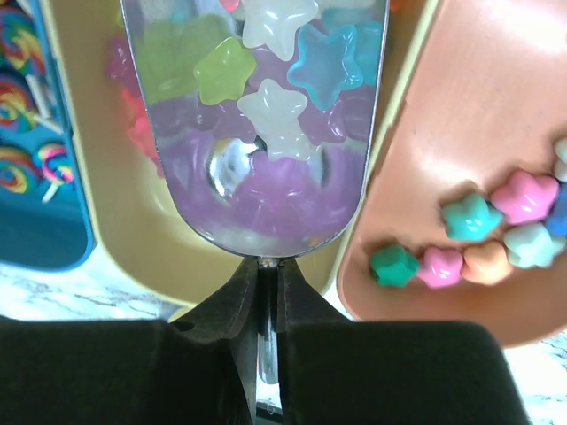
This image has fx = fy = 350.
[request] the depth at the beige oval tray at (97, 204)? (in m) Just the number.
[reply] 0.138
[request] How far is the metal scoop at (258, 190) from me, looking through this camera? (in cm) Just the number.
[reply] 12.1
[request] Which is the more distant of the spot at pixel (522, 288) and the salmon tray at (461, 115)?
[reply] spot at pixel (522, 288)
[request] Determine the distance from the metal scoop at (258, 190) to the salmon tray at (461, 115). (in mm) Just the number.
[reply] 87
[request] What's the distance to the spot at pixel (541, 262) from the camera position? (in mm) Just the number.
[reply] 155
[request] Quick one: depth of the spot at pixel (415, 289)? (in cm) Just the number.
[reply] 18.0
